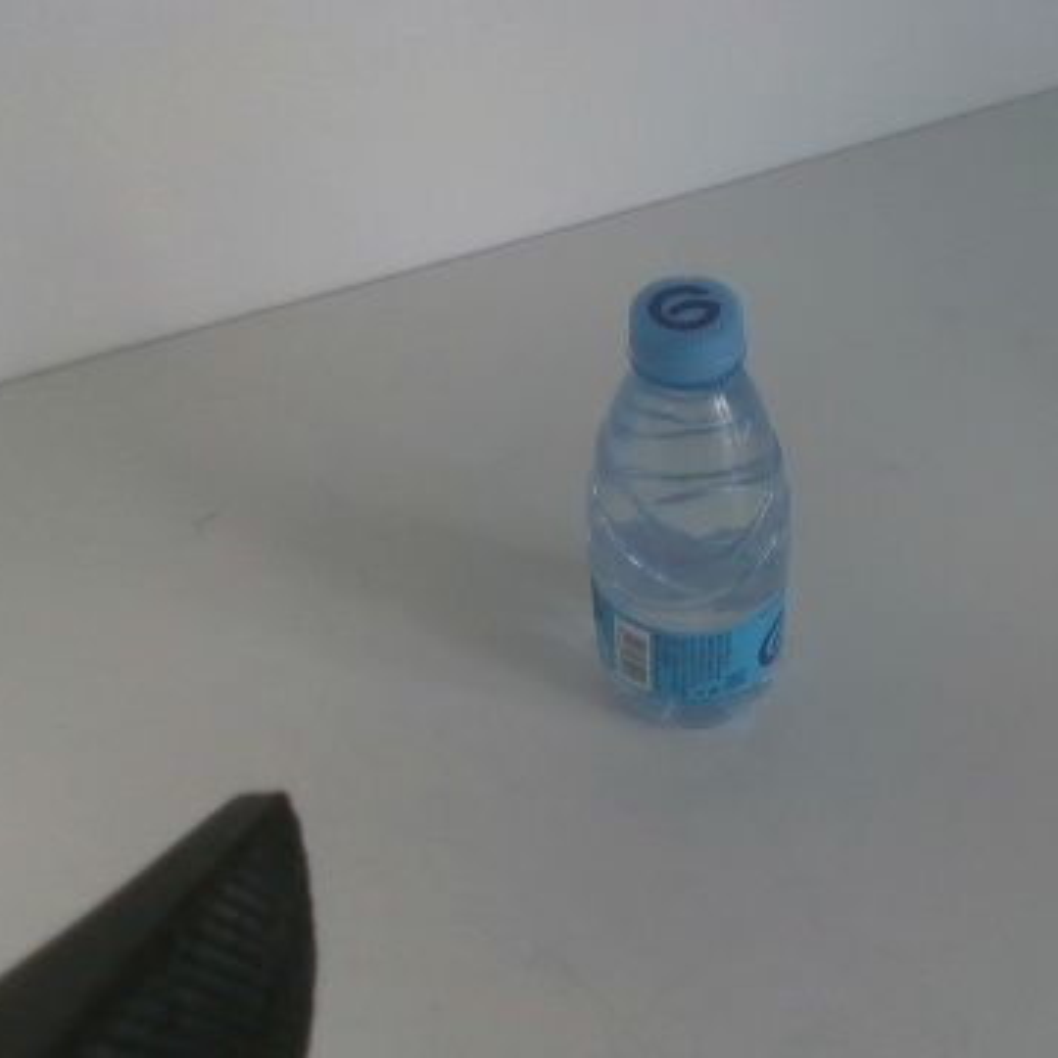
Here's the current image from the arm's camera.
Would the bottle located at (689,489) slide through a gap that the blue cap located at (689,310) only barely fits through?
No.

Sorting the image centre and the blue cap located at (689,310) by x descending, which comes first, the centre or the object?
The object.

Which of the blue cap located at (689,310) or the bottle located at (689,489) survives longer if the picture is cropped upward from its bottom?
The blue cap.

